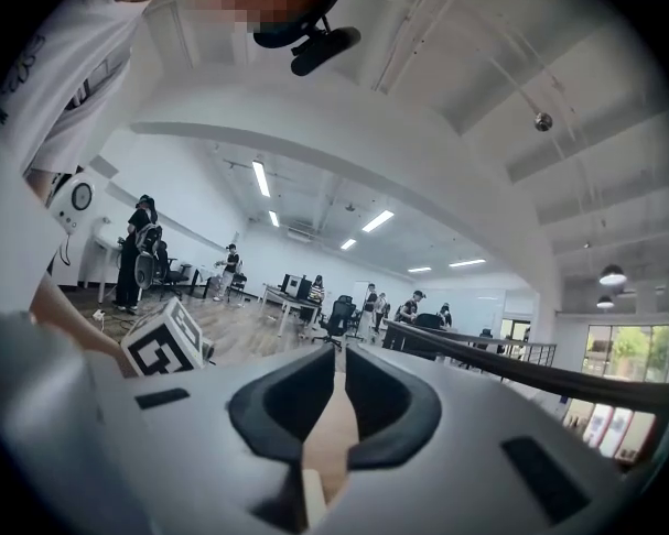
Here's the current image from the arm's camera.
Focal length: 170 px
For this image, determine the depth of the surface at (298,145). Answer in m. Answer: That's 1.16 m.
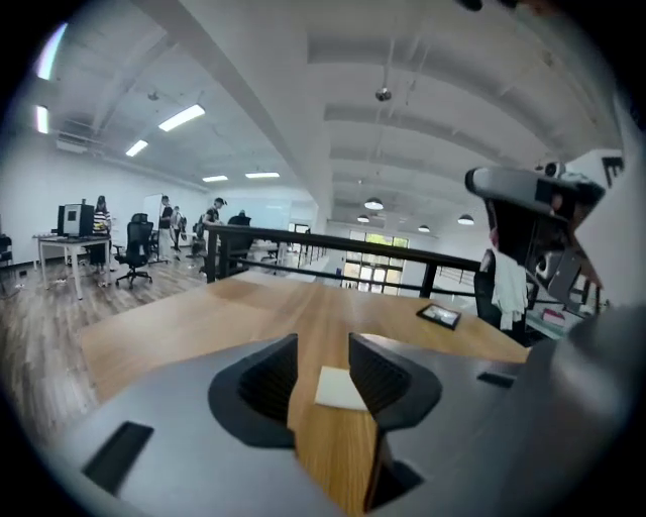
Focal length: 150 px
For this image, determine the depth of the surface at (360,157). Answer in m. Answer: That's 3.77 m.
